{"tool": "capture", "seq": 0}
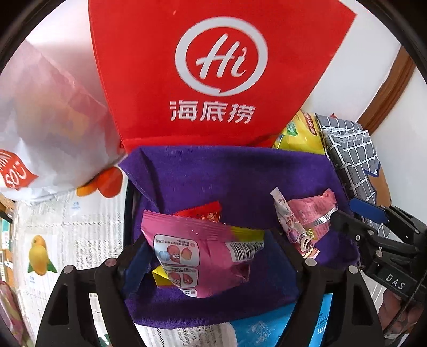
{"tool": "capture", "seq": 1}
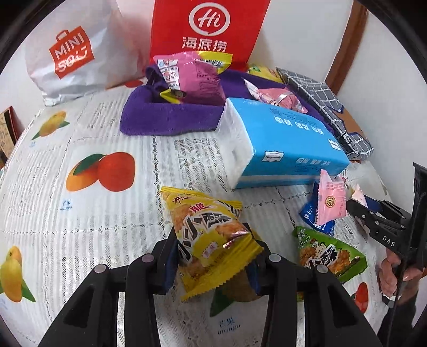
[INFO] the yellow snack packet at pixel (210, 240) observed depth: 3.2 in
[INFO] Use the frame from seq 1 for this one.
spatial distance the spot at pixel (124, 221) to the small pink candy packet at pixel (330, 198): 7.5 in
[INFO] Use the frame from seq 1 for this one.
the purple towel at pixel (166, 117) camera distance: 6.6 in
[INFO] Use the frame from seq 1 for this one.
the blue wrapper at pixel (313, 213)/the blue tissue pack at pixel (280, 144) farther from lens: the blue wrapper
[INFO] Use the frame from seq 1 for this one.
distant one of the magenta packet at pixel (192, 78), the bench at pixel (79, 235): the magenta packet
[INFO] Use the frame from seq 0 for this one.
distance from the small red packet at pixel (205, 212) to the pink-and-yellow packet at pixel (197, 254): 3.6 in
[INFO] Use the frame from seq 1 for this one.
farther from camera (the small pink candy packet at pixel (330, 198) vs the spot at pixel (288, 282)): the small pink candy packet at pixel (330, 198)
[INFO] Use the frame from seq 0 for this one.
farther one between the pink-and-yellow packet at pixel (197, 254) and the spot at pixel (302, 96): the spot at pixel (302, 96)
